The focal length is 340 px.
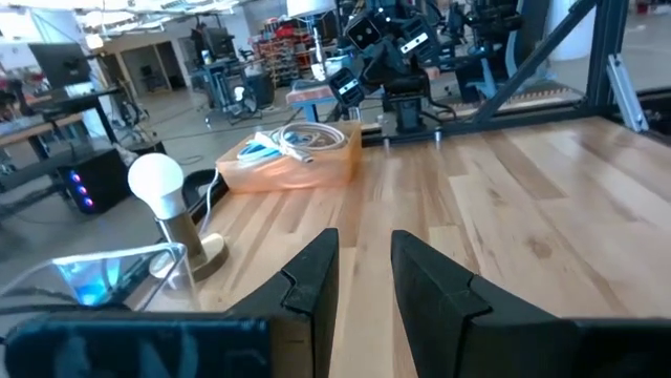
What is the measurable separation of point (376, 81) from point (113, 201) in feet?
11.408

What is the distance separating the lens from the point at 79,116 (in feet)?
10.561

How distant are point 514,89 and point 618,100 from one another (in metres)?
0.170

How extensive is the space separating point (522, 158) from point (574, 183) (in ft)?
0.361

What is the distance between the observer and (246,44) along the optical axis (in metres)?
4.608

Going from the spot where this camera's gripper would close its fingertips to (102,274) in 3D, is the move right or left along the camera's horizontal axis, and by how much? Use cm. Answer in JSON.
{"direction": "left", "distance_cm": 22.9}

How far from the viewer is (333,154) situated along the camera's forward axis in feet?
1.925

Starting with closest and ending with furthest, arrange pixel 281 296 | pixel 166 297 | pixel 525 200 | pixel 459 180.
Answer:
1. pixel 281 296
2. pixel 166 297
3. pixel 525 200
4. pixel 459 180

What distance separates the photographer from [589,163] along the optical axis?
0.490 meters

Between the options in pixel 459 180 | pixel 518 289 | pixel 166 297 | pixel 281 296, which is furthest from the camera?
pixel 459 180

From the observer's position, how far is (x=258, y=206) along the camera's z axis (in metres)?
0.583

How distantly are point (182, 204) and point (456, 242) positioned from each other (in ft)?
1.096

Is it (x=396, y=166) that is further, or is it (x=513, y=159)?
(x=396, y=166)

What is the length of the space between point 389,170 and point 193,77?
4866mm

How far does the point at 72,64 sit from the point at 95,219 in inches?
62.16

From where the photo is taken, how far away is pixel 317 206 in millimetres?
540

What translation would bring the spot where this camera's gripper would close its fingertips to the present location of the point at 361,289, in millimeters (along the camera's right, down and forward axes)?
(14, 82, 244)

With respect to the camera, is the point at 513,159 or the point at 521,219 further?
the point at 513,159

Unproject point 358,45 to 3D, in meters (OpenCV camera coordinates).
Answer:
(0.032, -0.239, 0.554)

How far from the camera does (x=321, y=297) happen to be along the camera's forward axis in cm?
6.6

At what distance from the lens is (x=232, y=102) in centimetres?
470.9

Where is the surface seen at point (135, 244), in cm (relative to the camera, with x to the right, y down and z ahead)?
(-145.0, 37.3, 241.5)

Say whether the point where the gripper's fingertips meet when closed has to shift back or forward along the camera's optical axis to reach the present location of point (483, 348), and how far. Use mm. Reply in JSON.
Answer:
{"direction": "back", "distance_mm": 56}

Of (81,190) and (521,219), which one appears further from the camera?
(81,190)

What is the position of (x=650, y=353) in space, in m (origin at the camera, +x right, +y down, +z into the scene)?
(0.033, 0.017, 0.035)

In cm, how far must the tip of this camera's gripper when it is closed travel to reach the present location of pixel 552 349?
7.3

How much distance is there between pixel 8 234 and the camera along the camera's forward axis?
292.4cm
